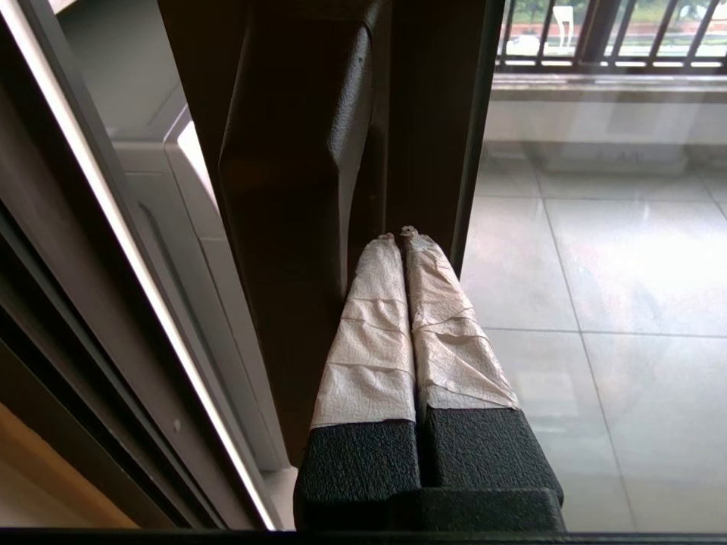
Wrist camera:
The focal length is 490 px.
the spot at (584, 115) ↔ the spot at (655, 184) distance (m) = 0.37
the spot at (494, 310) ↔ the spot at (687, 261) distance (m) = 0.68
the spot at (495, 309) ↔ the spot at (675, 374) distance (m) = 0.49
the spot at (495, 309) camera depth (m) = 1.49
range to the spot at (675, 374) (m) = 1.32
